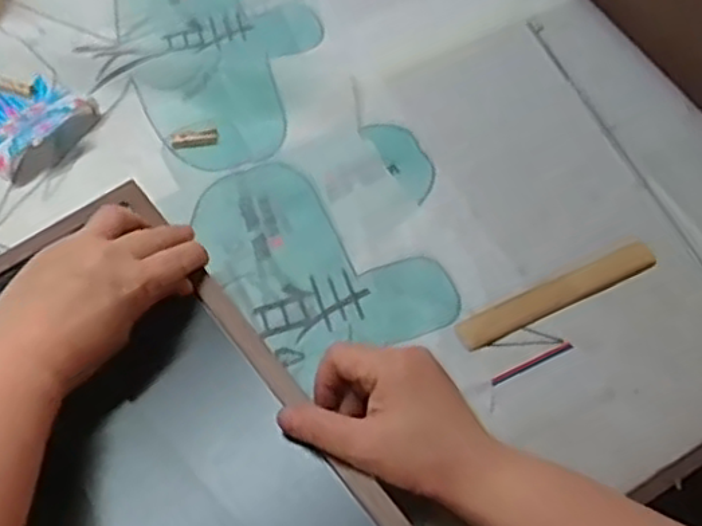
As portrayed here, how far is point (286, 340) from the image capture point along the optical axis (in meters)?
0.531

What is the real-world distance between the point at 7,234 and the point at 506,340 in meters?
0.357

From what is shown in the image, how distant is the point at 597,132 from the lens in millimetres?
620

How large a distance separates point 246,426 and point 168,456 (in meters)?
0.045

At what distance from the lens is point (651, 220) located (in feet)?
1.893

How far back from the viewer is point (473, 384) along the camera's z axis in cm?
50.7

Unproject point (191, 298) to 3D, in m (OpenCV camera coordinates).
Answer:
(-0.096, 0.021, 0.495)

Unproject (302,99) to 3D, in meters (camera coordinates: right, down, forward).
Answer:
(-0.038, -0.128, 0.643)

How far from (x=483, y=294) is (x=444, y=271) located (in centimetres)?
3.1

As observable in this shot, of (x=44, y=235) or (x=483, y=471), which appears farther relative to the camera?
(x=44, y=235)

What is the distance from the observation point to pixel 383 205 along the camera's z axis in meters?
0.587

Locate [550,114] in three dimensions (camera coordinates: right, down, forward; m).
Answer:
(0.156, -0.116, 0.642)

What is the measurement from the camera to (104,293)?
0.435m

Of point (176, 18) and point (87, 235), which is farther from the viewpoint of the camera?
point (176, 18)

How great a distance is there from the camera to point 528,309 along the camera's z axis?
53.4 cm

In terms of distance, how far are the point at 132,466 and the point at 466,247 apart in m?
0.257

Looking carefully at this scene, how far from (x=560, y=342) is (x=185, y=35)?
40.8 centimetres

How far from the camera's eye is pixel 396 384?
1.432ft

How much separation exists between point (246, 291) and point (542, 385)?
203 millimetres

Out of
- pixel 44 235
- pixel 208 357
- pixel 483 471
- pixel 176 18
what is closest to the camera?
pixel 483 471

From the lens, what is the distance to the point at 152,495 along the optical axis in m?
0.438

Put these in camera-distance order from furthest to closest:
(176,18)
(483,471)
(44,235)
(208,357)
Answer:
(176,18) → (44,235) → (208,357) → (483,471)

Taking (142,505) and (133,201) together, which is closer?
(142,505)
